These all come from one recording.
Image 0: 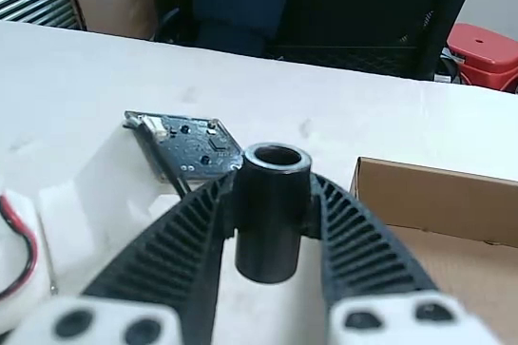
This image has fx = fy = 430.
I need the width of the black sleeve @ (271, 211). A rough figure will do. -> About 2 cm.
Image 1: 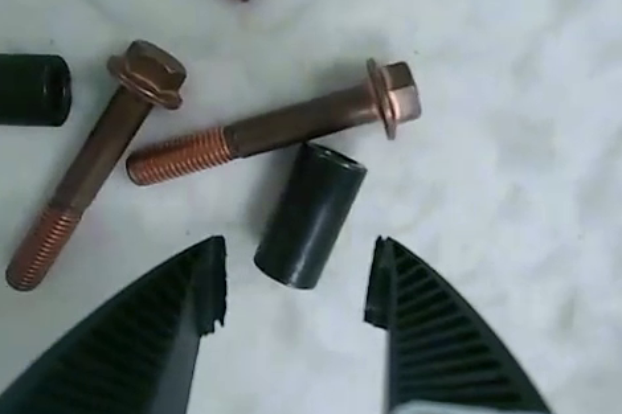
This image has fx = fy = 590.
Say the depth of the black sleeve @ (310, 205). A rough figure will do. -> About 14 cm.
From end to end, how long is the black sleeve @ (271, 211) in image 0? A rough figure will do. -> About 4 cm.
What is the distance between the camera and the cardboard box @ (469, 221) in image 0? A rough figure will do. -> About 30 cm.
